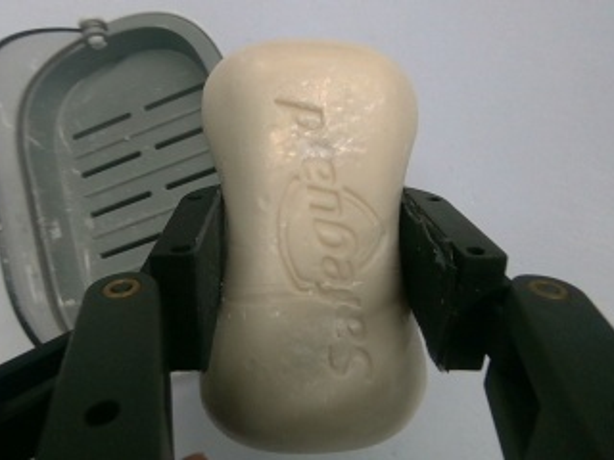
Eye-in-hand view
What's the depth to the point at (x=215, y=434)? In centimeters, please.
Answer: 16.5
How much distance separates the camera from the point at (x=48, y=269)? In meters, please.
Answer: 0.137
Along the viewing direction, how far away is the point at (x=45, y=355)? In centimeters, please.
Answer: 6.7
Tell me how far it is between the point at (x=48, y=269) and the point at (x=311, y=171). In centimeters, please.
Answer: 10.4
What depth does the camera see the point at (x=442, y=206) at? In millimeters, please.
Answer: 98
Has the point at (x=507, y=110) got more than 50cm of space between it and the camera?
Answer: No
